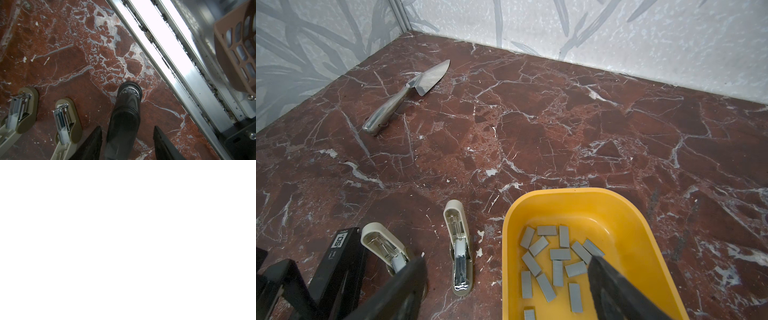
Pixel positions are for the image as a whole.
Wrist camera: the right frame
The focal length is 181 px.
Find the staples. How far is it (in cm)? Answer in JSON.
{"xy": [558, 254], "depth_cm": 24.3}
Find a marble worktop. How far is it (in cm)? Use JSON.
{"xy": [560, 124], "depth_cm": 37.6}
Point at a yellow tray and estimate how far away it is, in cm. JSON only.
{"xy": [574, 191], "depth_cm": 22.9}
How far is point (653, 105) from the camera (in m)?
0.389
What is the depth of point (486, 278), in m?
0.242
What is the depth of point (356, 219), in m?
0.295
